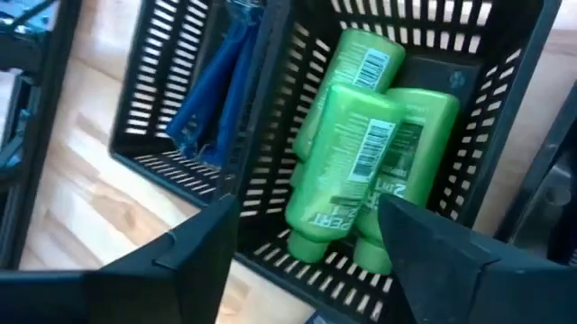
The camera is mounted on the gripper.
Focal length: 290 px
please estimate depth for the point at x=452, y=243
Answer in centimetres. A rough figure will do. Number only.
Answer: 7
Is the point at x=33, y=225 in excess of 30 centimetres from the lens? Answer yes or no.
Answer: Yes.
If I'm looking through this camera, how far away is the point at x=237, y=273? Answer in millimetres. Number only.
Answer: 232
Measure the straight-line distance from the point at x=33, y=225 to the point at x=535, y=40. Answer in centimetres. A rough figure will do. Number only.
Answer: 52
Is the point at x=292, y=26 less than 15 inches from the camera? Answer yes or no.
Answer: Yes.
